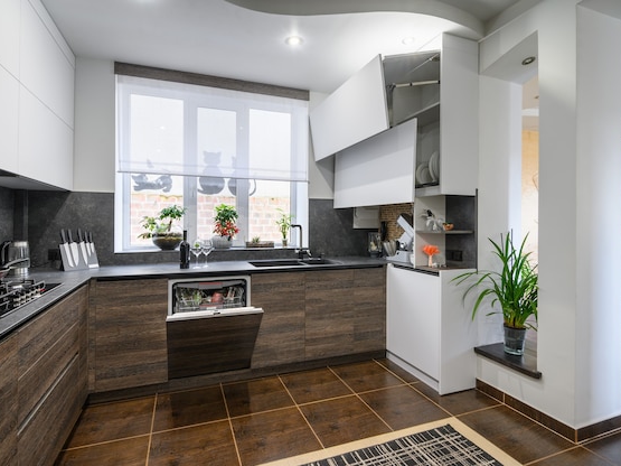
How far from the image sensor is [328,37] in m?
2.54

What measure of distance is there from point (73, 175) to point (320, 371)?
266cm

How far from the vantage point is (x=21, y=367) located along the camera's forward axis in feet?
4.08

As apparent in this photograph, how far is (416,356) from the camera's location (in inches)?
107

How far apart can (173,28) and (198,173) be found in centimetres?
120

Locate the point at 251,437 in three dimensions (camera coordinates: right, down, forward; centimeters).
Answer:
(-35, 118, 195)

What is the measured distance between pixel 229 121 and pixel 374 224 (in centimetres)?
187

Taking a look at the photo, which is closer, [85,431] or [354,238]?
[85,431]

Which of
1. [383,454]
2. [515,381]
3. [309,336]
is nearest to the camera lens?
[383,454]

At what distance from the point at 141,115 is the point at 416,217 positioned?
2.59 metres

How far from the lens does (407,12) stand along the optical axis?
2.26 meters

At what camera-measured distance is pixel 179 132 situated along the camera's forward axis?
10.3 feet

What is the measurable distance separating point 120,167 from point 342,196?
2125 mm

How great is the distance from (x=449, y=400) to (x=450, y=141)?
1847mm

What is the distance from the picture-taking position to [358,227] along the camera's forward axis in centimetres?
378

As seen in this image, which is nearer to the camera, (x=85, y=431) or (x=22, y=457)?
(x=22, y=457)

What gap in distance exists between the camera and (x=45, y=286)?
72.1 inches

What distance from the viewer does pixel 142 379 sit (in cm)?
235

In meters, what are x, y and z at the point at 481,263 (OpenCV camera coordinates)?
(1.28, 0.23, 2.59)

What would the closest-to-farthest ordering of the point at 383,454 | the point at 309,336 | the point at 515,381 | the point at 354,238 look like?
the point at 383,454, the point at 515,381, the point at 309,336, the point at 354,238

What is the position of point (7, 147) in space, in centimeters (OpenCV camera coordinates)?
(-152, -43, 165)

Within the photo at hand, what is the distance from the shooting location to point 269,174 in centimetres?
347

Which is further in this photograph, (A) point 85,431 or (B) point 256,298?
(B) point 256,298
